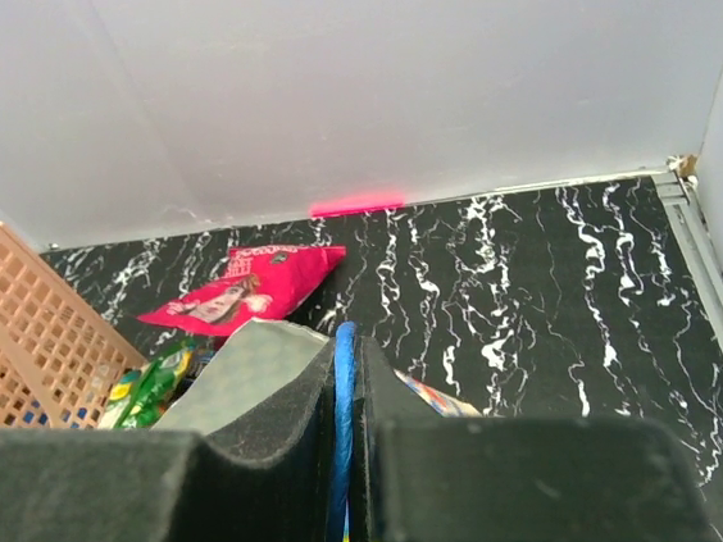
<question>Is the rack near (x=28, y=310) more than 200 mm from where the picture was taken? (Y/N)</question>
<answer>Y</answer>
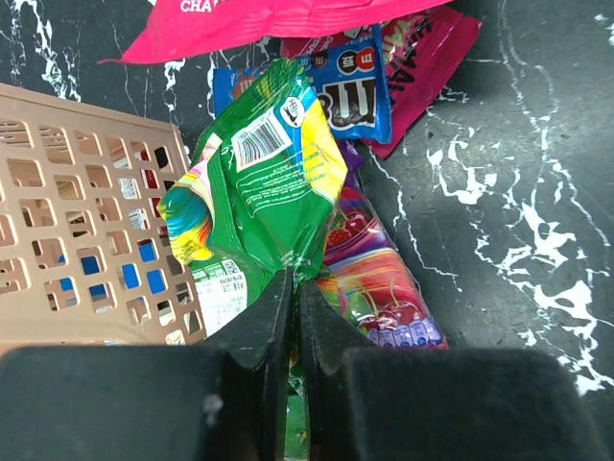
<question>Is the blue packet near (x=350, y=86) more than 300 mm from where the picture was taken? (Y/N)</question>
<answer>N</answer>
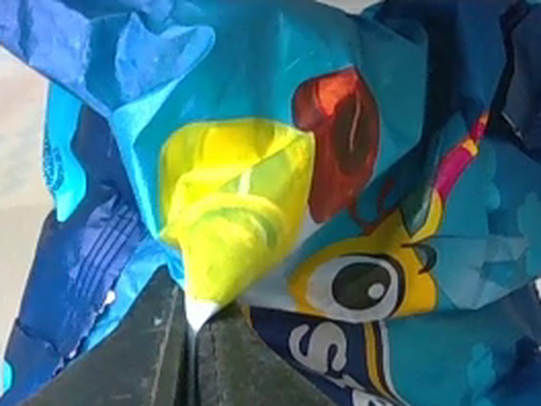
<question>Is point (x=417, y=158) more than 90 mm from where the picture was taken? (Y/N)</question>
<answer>Y</answer>
